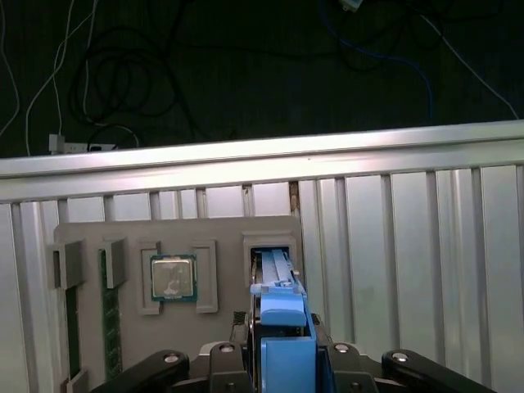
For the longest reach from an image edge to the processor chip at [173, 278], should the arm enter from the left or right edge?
right

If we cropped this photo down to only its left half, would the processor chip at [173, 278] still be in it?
yes

